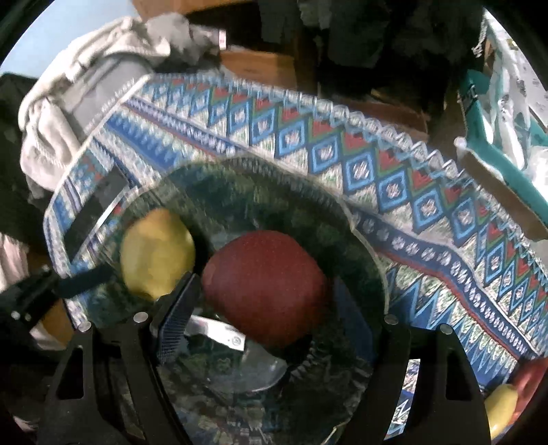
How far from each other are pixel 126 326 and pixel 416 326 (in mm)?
164

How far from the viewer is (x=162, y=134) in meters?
0.26

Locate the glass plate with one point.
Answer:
(363, 253)

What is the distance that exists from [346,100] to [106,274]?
2.178 ft

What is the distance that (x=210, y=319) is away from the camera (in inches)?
6.42

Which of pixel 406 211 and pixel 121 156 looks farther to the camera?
pixel 121 156

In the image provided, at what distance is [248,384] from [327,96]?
749 mm

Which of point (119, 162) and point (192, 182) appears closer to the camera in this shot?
point (192, 182)

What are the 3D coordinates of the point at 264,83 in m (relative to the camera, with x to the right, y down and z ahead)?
(-0.002, -0.498, 0.647)

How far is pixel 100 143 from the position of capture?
287 millimetres

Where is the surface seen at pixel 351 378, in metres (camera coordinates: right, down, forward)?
(0.060, 0.108, 0.107)

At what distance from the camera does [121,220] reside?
17.3cm

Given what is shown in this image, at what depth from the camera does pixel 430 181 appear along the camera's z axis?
145 mm

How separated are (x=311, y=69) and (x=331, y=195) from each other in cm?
64.8

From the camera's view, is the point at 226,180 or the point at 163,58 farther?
the point at 163,58

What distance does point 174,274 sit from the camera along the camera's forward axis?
14.2 cm

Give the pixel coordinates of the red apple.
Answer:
(265, 288)

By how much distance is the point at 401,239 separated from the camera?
143 millimetres

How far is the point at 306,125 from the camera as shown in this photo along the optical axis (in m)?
0.19
